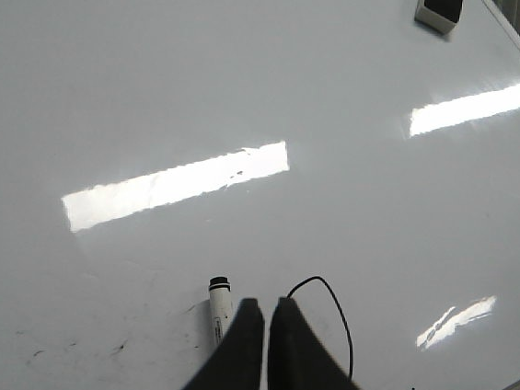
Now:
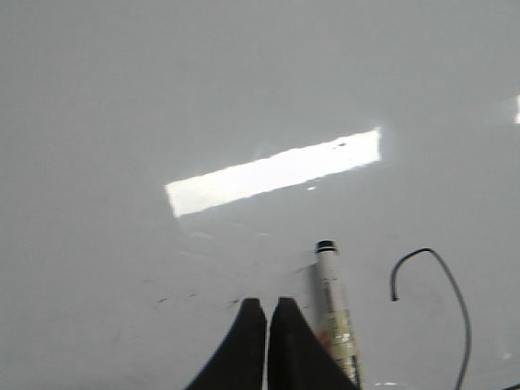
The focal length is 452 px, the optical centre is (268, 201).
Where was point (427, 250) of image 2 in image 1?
[317, 278]
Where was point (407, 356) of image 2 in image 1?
hidden
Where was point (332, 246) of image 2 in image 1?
[225, 282]
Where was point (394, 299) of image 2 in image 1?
hidden
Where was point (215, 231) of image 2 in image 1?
[100, 271]
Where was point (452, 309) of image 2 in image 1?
[338, 335]
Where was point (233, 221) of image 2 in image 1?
[119, 259]
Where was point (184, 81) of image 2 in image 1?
[64, 106]
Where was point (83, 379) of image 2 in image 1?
out of view
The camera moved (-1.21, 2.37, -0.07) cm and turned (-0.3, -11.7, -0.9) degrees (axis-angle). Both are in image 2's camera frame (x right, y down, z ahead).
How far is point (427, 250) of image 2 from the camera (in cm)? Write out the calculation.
In image 1: (317, 278)
Lens distortion: small
Without the rotation = (317, 278) rotated by (0.3, 11.7, 0.9) degrees = (413, 280)
Disparity in y = 280 − 250 = 30 px
Pixels from centre = 280 − 201 = 79 px
Depth = (focal length × move down − pixels from centre × move ahead) ÷ disparity = (452 × 2.37 − 79 × (-0.07)) ÷ 30 = (1071.24 − (-5.53)) ÷ 30 = 1076.77 ÷ 30 = 35.9 cm
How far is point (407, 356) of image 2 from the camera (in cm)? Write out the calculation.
In image 1: hidden, so can't triangulate
Depth by eye ≈ 31.5 cm
